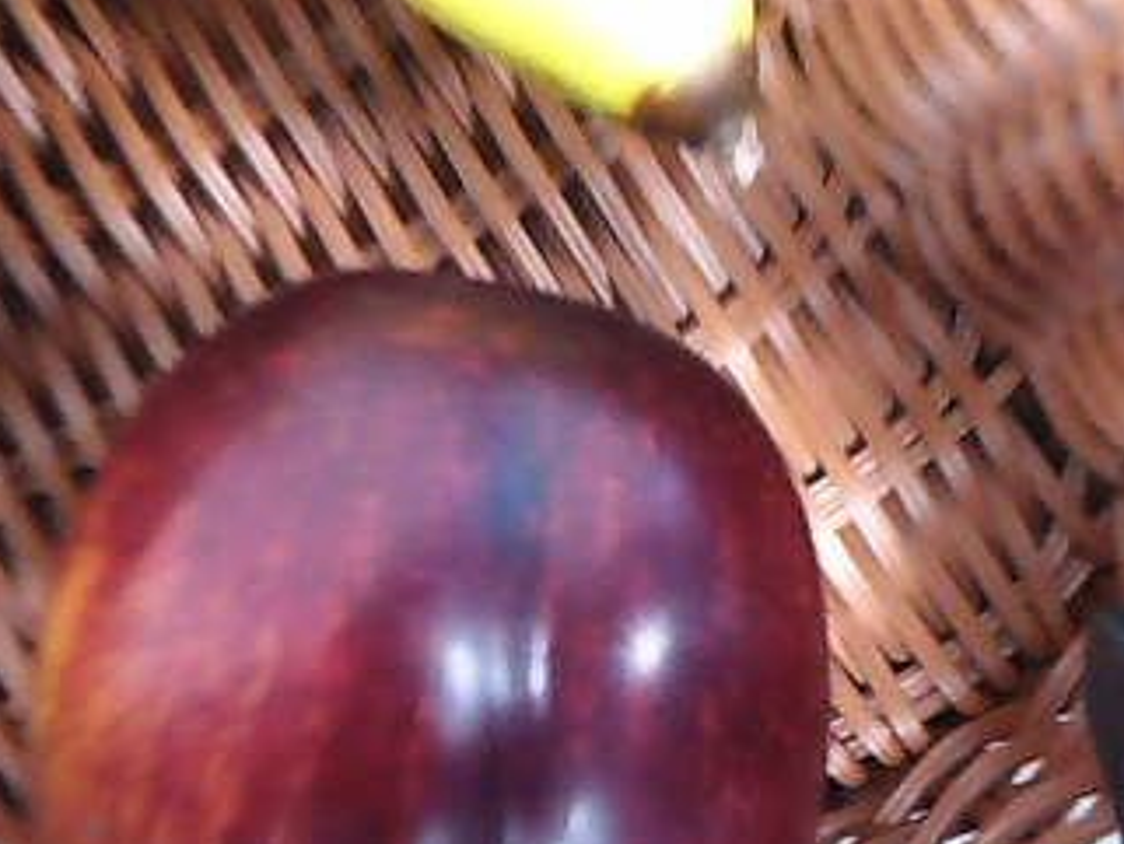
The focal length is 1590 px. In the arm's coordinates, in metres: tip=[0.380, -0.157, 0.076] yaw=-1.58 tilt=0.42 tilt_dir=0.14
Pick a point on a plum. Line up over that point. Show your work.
Plum: pixel (428, 681)
Where the gripper would land: (519, 660)
Offset right in the picture: about -0.005 m
Offset up in the picture: about 0.002 m
Picture right, in the arm's axes = (cos(yaw), sin(yaw)) = (cos(-1.58), sin(-1.58)) = (-0.009, -1.000)
Picture up, in the arm's axes = (-sin(yaw), cos(yaw)) = (1.000, -0.009)
Move = offset right * picture right + offset up * picture up = -0.005 * (-0.009, -1.000) + 0.002 * (1.000, -0.009) = (0.002, 0.005) m
Target = tip + move = (0.380, -0.157) + (0.002, 0.005) = (0.382, -0.152) m
Length of the move = sqrt(0.002^2 + 0.005^2) = 0.005 m
Lined up before the move (within 0.02 m)? 0.005 < 0.02, so yes
